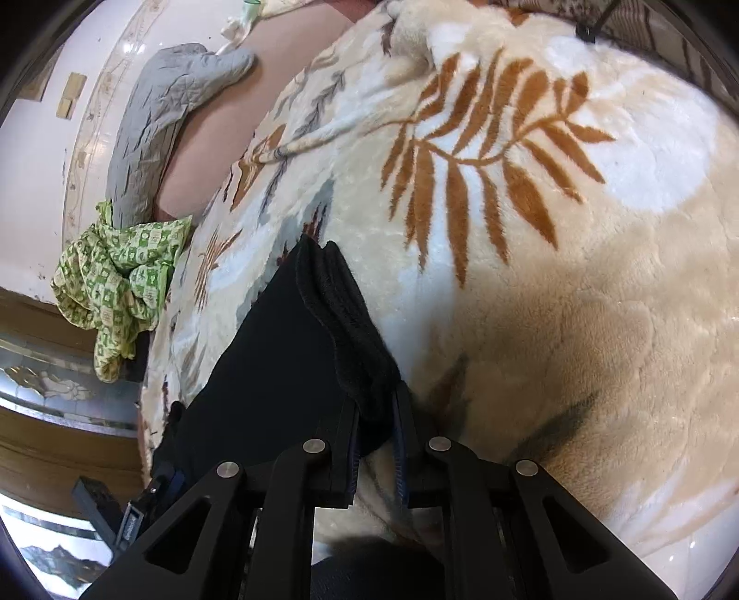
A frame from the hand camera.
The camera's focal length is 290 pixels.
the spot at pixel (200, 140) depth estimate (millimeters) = 443
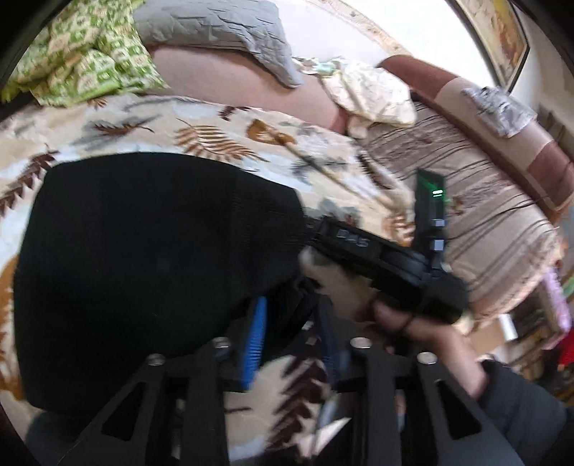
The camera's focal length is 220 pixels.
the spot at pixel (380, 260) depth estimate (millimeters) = 148
